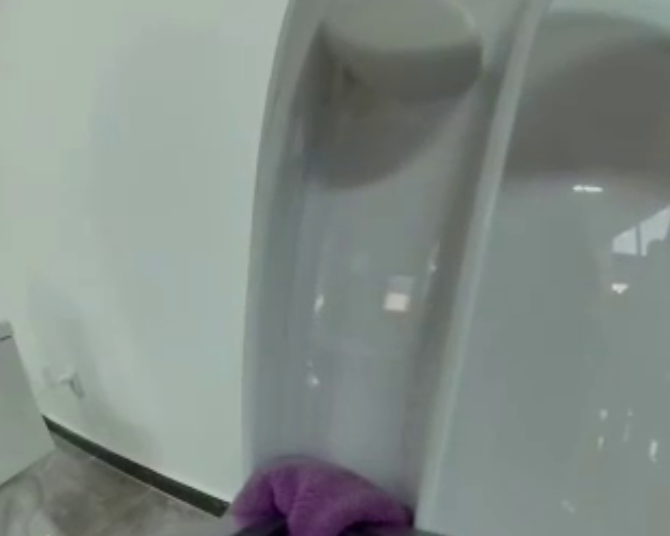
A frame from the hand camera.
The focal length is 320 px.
**Question:** depth of the spot at pixel 231,91
(a) 8.1 centimeters
(b) 15.3 centimeters
(c) 29.0 centimeters
(d) 54.8 centimeters
**Answer:** d

**Question:** depth of the spot at pixel 100,362
(a) 398.0 centimeters
(b) 183.6 centimeters
(c) 84.7 centimeters
(d) 862.9 centimeters
**Answer:** c

**Question:** depth of the spot at pixel 63,410
(a) 59.0 centimeters
(b) 105.3 centimeters
**Answer:** b

**Question:** depth of the spot at pixel 194,382
(a) 137.7 centimeters
(b) 272.6 centimeters
(c) 69.5 centimeters
(d) 35.1 centimeters
**Answer:** c

